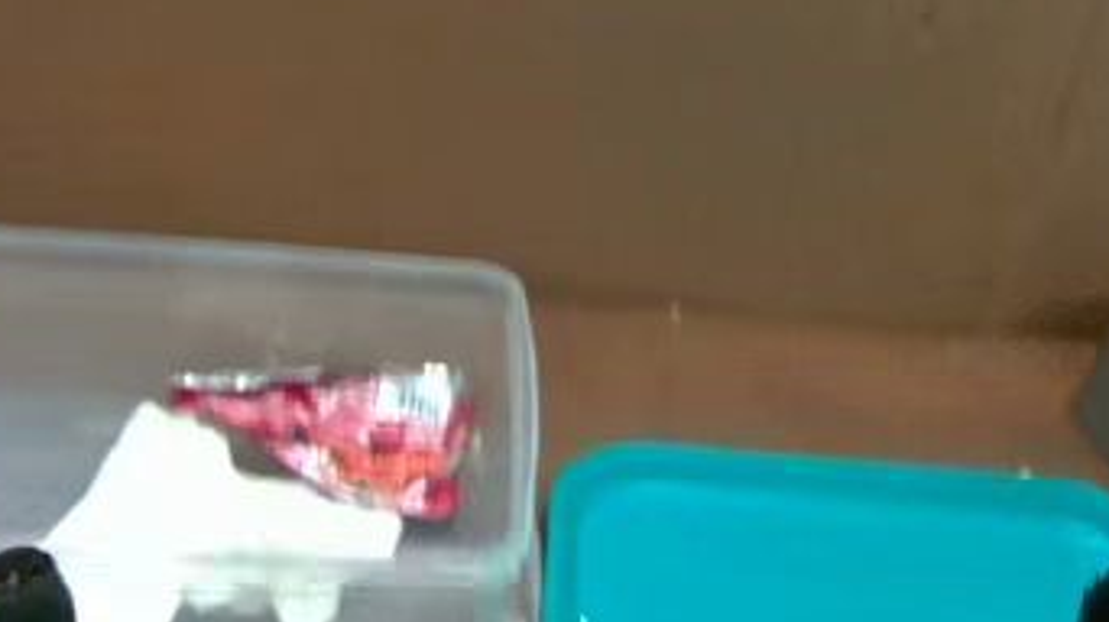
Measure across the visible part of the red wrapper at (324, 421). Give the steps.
Real span ≈ 12.8 cm
Edge pixels: (174, 392), (464, 448)
Span in the image = √((464 - 174)² + (448 - 392)²) = 295 px
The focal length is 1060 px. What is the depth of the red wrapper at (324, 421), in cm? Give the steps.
Distance from the camera = focal length × real span / span in the image = 1060 × 12.8 / 295 = 46.0 cm
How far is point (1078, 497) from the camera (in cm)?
52.3
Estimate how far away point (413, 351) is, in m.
0.49
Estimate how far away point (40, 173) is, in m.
0.61
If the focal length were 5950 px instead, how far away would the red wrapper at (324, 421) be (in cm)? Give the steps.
Distance from the camera = focal length × real span / span in the image = 5950 × 12.8 / 295 = 258.2 cm
